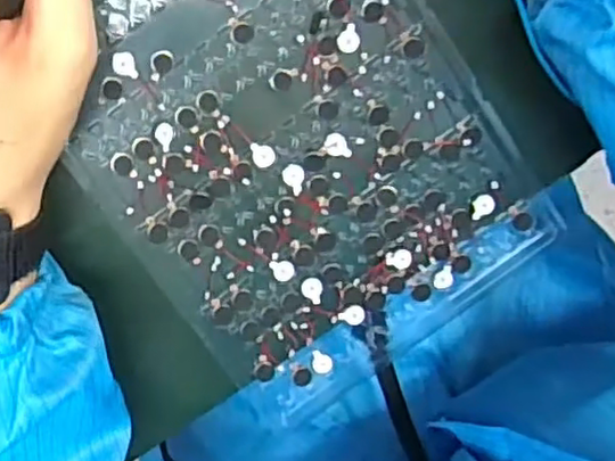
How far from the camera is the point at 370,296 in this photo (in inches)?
14.33

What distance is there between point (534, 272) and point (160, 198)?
0.265 meters

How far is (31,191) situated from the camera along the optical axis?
0.248 metres

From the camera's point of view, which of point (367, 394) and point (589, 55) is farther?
point (367, 394)

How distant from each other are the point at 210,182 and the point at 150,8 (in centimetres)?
8.0

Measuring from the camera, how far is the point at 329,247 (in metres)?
0.351

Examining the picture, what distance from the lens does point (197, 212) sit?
0.331m

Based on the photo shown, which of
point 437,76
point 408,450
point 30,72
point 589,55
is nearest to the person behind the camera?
point 30,72

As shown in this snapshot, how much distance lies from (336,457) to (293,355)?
0.397ft

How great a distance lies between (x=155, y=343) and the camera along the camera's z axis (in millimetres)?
348

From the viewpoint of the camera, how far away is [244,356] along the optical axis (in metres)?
0.358

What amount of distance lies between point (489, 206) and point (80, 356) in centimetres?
19.8

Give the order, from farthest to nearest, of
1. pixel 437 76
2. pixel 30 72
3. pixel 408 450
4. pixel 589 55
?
pixel 408 450, pixel 437 76, pixel 589 55, pixel 30 72

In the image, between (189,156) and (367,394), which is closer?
(189,156)

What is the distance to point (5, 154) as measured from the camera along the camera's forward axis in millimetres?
227

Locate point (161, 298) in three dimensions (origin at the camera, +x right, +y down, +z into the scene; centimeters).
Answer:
(-6.9, 3.1, 34.0)

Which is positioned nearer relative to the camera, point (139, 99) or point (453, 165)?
point (139, 99)

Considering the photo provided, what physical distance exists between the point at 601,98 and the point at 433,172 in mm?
76

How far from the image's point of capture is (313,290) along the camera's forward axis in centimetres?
35.5

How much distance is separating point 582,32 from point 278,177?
13.5cm

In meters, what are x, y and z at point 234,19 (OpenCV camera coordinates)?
(-0.032, -0.091, 0.311)

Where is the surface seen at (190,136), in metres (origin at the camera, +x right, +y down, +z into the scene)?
(-0.052, -0.042, 0.321)

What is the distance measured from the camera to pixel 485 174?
0.359 meters
